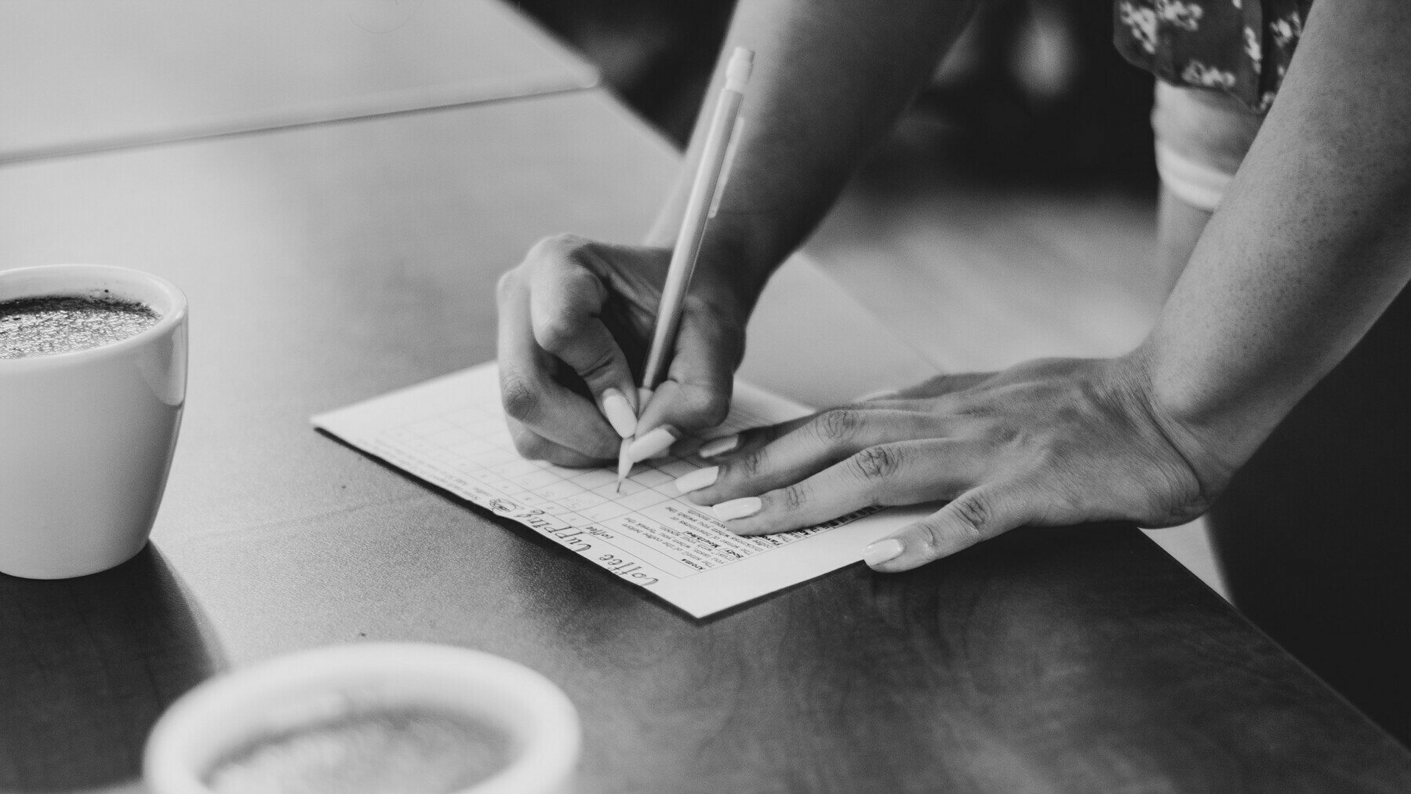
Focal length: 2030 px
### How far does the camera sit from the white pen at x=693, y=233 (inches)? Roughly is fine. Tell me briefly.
It's about 26 inches away.

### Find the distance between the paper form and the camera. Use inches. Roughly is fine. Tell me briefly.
25 inches or so.

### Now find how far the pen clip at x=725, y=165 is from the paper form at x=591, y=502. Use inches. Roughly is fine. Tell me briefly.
Looks like 5 inches.

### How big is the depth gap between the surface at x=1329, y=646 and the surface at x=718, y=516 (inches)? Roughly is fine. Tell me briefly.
About 8 inches further away.

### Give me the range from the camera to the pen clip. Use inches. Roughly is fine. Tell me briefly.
About 26 inches.

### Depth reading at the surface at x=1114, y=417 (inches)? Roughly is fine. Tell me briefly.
It's roughly 25 inches from the lens.

